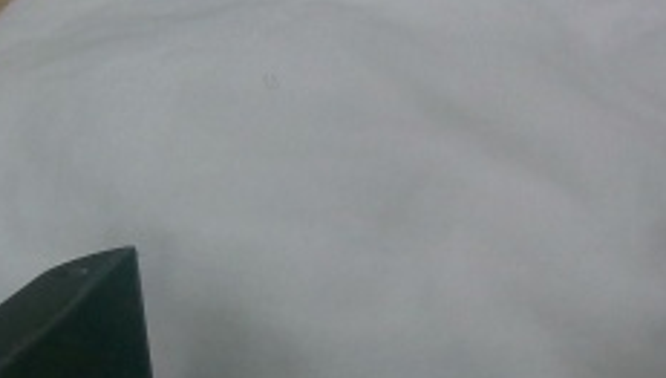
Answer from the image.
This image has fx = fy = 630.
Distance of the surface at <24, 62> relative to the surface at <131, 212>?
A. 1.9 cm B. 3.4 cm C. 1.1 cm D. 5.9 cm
D
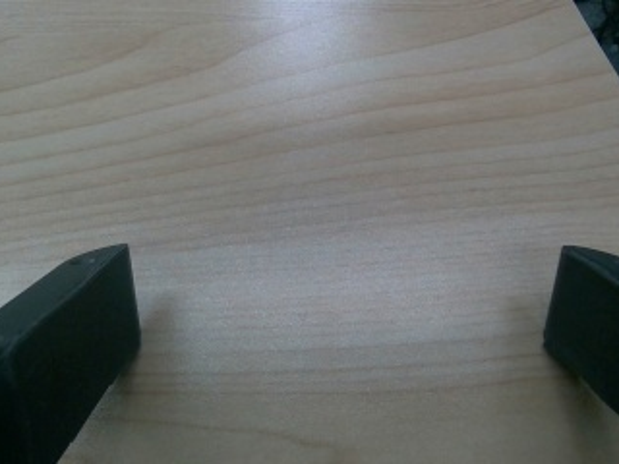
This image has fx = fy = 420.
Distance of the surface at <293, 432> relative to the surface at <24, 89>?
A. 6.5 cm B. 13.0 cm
B
